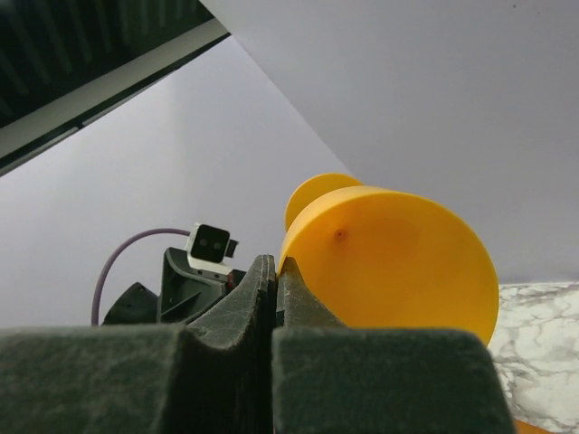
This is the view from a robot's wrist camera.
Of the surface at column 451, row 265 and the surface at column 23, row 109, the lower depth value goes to the surface at column 451, row 265.
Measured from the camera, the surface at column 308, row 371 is 3.0cm away.
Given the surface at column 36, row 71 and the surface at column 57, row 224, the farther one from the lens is the surface at column 36, row 71.
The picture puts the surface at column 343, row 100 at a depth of 81.9cm.
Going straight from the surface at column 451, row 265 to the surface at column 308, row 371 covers 14.8cm.
